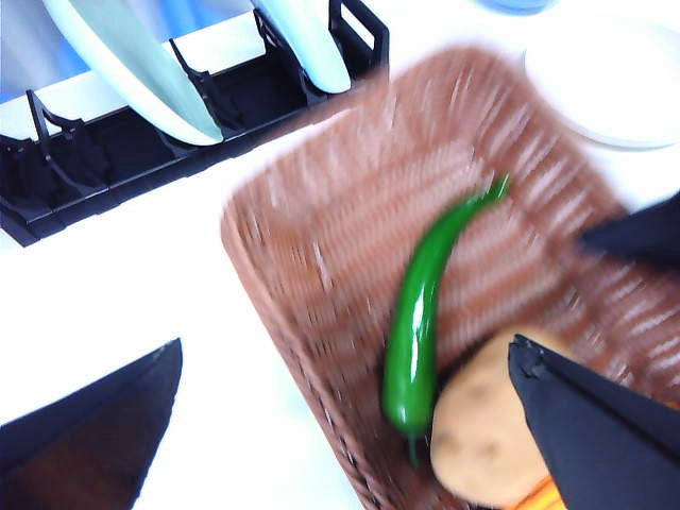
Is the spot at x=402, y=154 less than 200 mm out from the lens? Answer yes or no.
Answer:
no
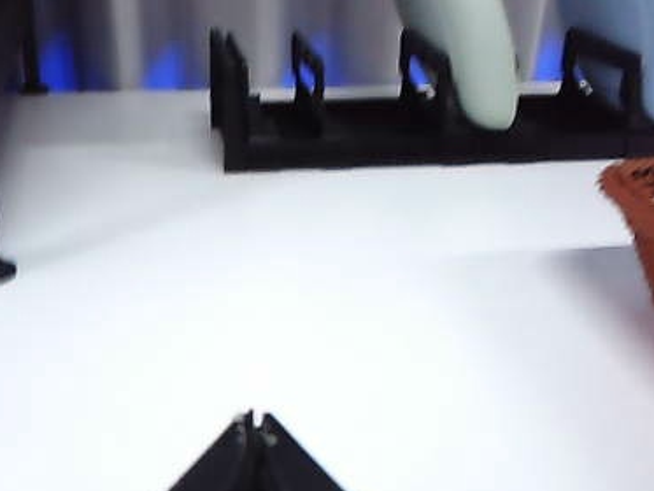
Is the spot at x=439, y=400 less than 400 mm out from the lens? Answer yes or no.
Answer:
yes
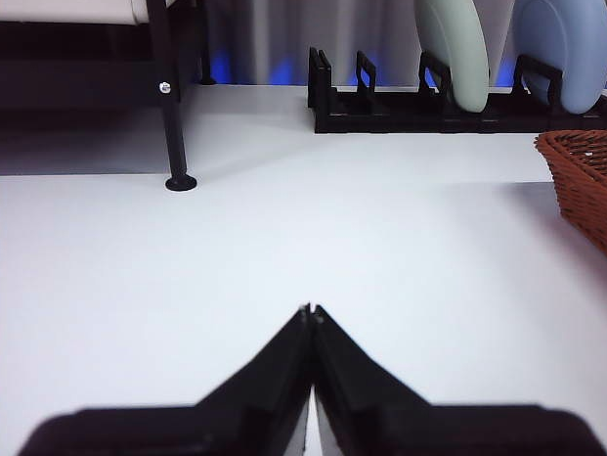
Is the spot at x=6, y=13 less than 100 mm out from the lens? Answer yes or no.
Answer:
no
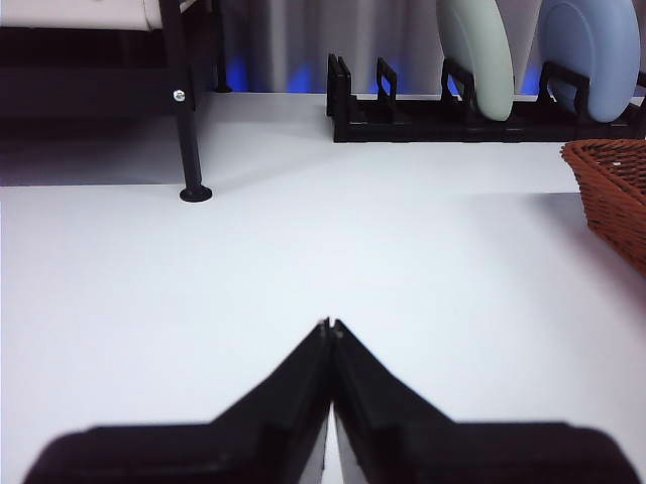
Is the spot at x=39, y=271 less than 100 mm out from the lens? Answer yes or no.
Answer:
no
